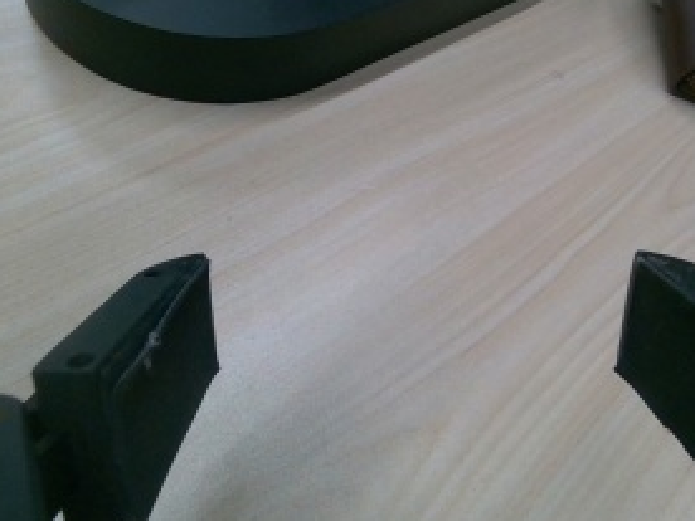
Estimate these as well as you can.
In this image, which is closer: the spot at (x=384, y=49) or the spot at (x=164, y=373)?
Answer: The spot at (x=164, y=373)
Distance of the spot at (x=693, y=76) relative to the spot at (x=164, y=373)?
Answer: 28 cm
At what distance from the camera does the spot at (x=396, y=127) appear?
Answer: 22 cm
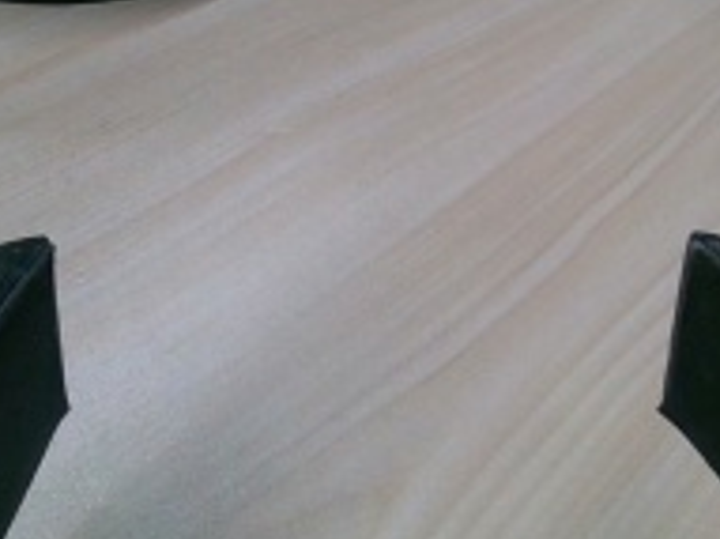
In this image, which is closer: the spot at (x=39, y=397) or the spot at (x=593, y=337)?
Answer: The spot at (x=39, y=397)
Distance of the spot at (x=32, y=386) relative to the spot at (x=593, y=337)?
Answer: 13 cm
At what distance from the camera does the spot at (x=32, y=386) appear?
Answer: 9 cm
